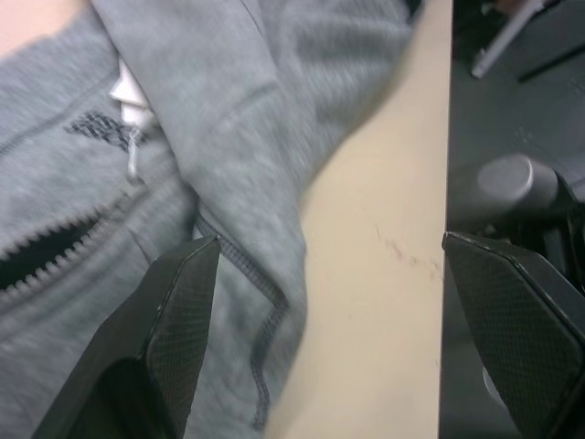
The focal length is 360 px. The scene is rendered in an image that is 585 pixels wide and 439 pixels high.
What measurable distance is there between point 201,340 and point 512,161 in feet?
1.472

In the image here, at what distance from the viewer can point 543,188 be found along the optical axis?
41.6 cm

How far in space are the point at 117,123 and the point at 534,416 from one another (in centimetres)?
19.1

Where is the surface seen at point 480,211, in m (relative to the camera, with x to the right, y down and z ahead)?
(0.237, -0.012, 0.454)

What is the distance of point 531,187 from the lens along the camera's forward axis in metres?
0.406

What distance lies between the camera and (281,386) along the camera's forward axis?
0.485 feet

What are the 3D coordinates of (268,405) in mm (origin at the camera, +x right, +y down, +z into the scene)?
(-10, 75, 145)

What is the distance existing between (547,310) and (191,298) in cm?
6.8

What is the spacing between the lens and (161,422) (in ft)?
0.204

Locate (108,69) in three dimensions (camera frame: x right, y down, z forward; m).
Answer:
(-0.107, -0.088, 0.208)

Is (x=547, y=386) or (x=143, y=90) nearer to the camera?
(x=547, y=386)

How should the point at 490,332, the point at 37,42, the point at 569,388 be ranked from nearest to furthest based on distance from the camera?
the point at 569,388 < the point at 490,332 < the point at 37,42

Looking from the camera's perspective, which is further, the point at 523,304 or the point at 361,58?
the point at 361,58

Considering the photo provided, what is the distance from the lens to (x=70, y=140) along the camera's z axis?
0.164 metres

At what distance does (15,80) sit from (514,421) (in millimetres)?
253

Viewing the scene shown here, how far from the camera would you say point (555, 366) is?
6.1 centimetres

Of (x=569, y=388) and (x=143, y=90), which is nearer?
(x=569, y=388)

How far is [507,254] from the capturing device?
2.99 inches

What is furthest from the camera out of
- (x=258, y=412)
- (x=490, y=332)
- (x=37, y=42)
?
(x=37, y=42)

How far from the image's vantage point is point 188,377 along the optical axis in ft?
0.244

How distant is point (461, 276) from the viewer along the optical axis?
93mm

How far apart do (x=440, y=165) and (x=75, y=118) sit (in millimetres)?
236
